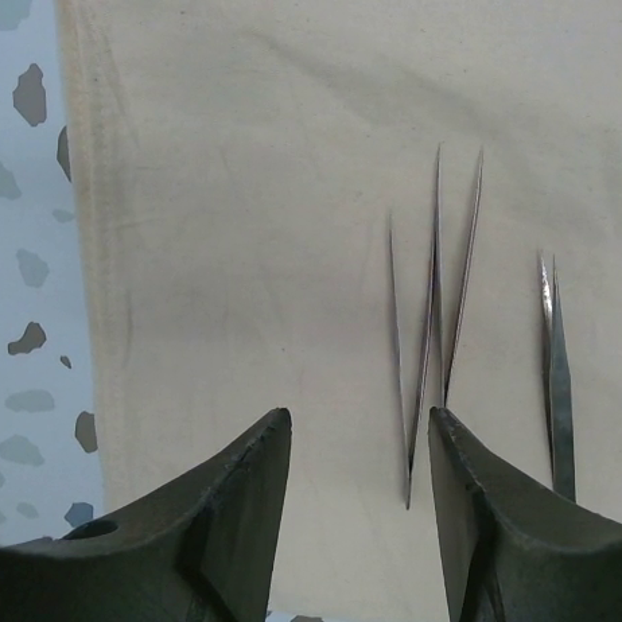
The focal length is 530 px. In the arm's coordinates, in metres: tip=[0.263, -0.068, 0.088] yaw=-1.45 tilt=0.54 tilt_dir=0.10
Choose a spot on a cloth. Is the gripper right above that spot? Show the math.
Cloth: pixel (251, 135)
Where the gripper would land: (365, 331)
Gap right in the picture ≈ -0.042 m
Gap up in the picture ≈ 0.077 m
Picture right, in the arm's axes = (cos(yaw), sin(yaw)) = (cos(-1.45), sin(-1.45)) = (0.121, -0.993)
Picture up, in the arm's axes = (-sin(yaw), cos(yaw)) = (0.993, 0.121)
Move = gap right × picture right + gap up × picture up = -0.042 × (0.121, -0.993) + 0.077 × (0.993, 0.121) = (0.071, 0.051) m
New position = tip + move = (0.263, -0.068) + (0.071, 0.051) = (0.334, -0.017) m
Length of the move = √(0.071² + 0.051²) = 0.087 m
Lined up (within 0.02 m)? 0.087 ≥ 0.02, so no
